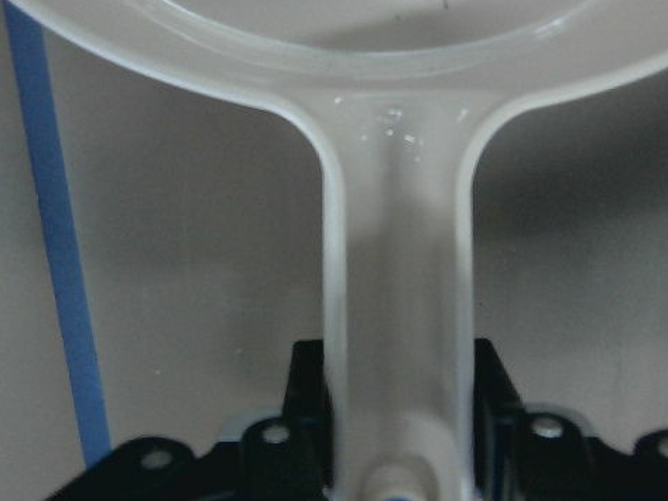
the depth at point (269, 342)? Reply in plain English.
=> Point (269, 342) appears at a camera distance of 22.9 centimeters.
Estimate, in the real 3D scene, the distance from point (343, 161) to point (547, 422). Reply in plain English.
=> distance from point (343, 161) to point (547, 422) is roughly 6.5 centimeters
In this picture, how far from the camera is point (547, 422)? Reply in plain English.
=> From the lens, point (547, 422) is about 11.1 centimeters away.
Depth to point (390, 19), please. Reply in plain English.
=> Point (390, 19) has a depth from the camera of 18.1 centimeters.
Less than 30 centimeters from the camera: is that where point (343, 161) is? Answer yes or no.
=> Yes
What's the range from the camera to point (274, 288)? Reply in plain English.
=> The depth of point (274, 288) is 22.4 centimeters.
